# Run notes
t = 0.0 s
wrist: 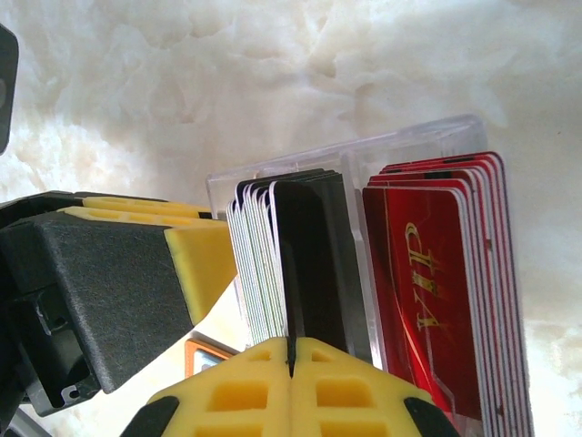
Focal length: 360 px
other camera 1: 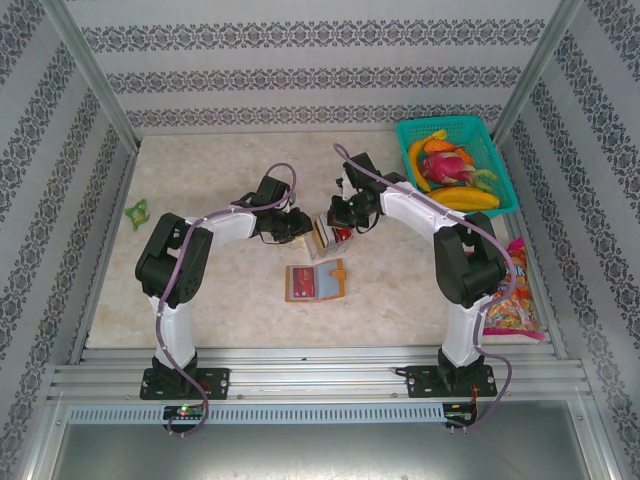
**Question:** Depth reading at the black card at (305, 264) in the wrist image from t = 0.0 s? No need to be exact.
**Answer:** 0.10 m.

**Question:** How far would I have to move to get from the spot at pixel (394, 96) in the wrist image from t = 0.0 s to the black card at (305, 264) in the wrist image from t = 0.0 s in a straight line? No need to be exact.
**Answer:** 0.08 m.

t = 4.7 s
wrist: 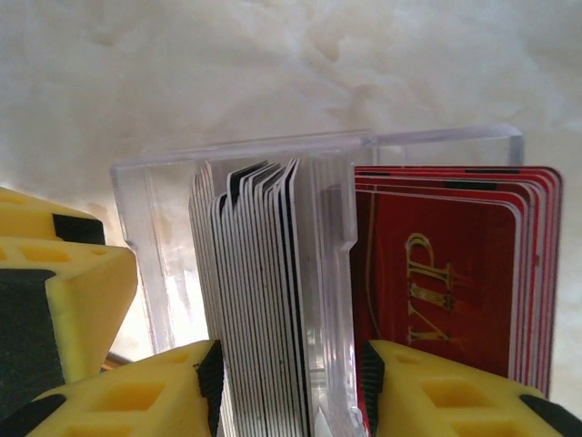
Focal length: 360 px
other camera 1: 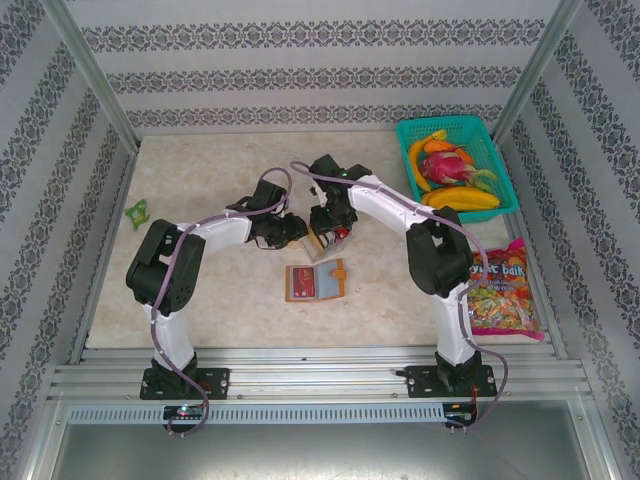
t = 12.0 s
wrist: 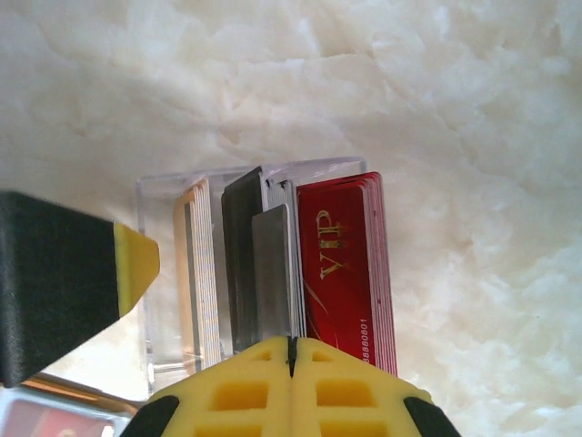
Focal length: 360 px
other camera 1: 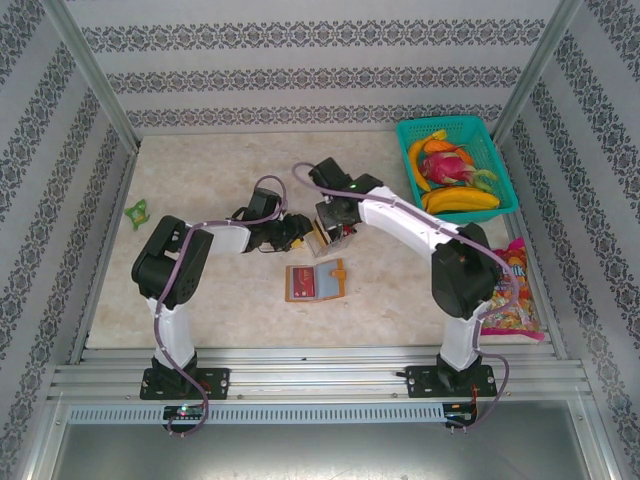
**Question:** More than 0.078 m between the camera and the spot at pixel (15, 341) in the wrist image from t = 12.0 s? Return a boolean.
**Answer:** True

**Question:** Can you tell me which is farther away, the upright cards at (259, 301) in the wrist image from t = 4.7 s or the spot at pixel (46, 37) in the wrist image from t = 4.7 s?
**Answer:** The spot at pixel (46, 37) in the wrist image from t = 4.7 s.

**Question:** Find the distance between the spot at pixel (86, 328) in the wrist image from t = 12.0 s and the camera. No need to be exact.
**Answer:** 0.12 m.

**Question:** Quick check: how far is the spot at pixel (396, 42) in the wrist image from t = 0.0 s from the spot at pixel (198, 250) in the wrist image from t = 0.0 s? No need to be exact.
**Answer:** 0.11 m.

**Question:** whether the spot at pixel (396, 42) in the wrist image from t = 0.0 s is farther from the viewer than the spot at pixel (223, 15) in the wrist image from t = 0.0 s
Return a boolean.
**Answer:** False

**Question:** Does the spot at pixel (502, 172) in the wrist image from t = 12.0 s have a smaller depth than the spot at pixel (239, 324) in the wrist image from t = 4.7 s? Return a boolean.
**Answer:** False

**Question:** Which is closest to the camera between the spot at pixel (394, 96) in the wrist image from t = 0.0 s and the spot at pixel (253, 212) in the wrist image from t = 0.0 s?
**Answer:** The spot at pixel (253, 212) in the wrist image from t = 0.0 s.

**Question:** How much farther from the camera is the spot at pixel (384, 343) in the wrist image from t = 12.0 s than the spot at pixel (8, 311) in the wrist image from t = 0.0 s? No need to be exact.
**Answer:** 0.03 m.

